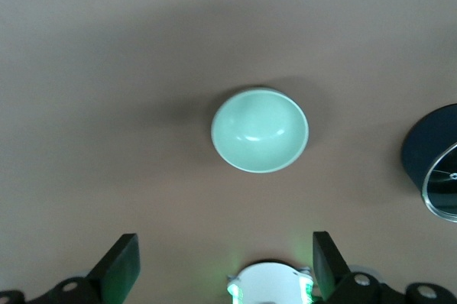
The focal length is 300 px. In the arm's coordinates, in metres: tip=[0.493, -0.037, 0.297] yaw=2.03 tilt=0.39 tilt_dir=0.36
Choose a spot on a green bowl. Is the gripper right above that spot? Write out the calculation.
Green bowl: pixel (260, 128)
Where the gripper would land: (244, 69)
Gap right in the picture ≈ 0.025 m
Gap up in the picture ≈ -0.095 m
Picture right, in the arm's axes = (cos(yaw), sin(yaw)) = (cos(2.03), sin(2.03)) = (-0.443, 0.896)
Picture up, in the arm's axes = (-sin(yaw), cos(yaw)) = (-0.896, -0.443)
Move = gap right × picture right + gap up × picture up = 0.025 × (-0.443, 0.896) + (-0.095) × (-0.896, -0.443) = (0.074, 0.064) m
Goal = tip + move = (0.493, -0.037) + (0.074, 0.064) = (0.567, 0.027) m
Length of the move = √(0.074² + 0.064²) = 0.098 m
Lined up (within 0.02 m)? 0.098 ≥ 0.02, so no
